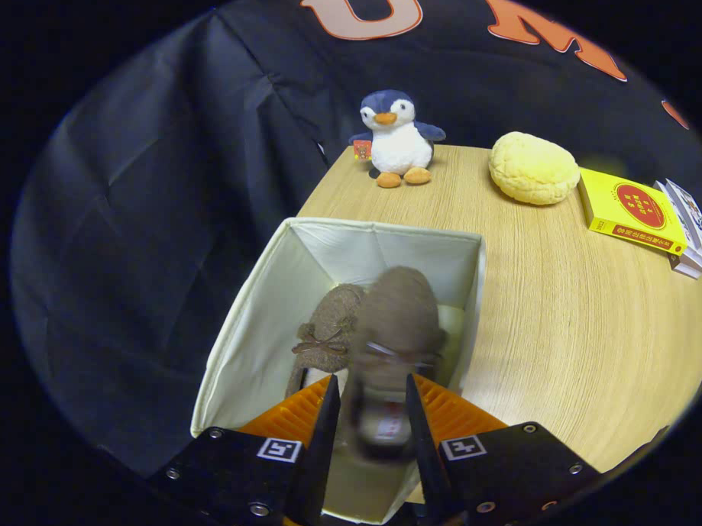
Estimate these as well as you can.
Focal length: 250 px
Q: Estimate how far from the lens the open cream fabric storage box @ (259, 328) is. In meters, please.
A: I'd estimate 0.226 m.
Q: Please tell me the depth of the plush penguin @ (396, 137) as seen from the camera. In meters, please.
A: I'd say 0.418 m.
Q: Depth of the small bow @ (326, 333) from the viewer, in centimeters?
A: Looks like 26.7 cm.
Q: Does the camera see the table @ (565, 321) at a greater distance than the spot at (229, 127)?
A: no
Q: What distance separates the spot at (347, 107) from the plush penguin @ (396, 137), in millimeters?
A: That's roughly 468 mm.
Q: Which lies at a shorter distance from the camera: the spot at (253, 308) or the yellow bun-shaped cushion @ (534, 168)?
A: The spot at (253, 308) is nearer.
